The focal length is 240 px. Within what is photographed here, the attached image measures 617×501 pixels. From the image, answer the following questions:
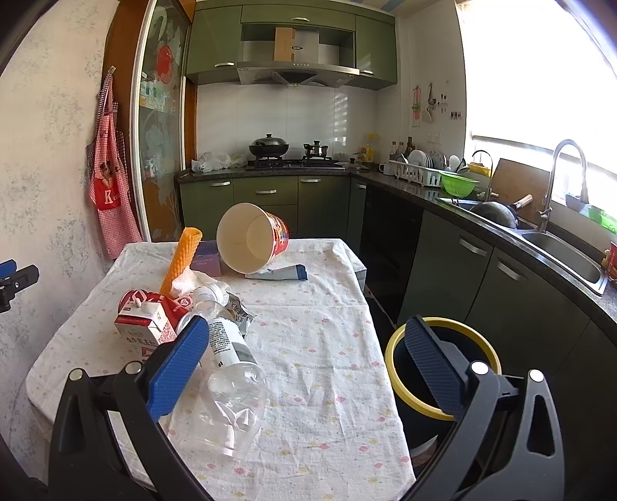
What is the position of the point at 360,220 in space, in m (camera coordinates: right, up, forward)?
(0.373, 0.221, 1.588)

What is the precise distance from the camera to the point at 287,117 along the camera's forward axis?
1.868 m

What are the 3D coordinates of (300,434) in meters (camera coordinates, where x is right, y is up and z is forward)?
(-0.006, -0.191, 0.195)

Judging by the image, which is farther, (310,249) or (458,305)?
(458,305)

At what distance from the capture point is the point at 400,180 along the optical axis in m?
1.357

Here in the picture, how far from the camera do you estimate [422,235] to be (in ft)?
3.068

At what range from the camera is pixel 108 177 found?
82.8 cm

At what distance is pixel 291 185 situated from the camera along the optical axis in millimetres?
1639

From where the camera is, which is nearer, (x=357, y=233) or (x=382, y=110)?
(x=357, y=233)

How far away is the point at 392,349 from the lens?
0.358m

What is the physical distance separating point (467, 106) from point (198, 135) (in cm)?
212.3

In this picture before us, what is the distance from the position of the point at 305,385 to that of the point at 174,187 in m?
1.649

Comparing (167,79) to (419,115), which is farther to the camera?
(419,115)

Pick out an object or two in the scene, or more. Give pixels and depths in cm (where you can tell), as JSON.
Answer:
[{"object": "milk carton", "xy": [145, 324], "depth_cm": 18.5}, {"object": "flat blue-white packet", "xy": [278, 274], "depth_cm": 46.4}, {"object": "clear plastic bottle", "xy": [231, 370]}, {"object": "paper bucket", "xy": [253, 241], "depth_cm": 46.2}, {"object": "sink", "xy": [563, 254]}]

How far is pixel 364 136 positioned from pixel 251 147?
3.618 feet

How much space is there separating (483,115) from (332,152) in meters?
1.386

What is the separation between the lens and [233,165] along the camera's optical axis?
1.809m

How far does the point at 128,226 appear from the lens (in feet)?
3.037
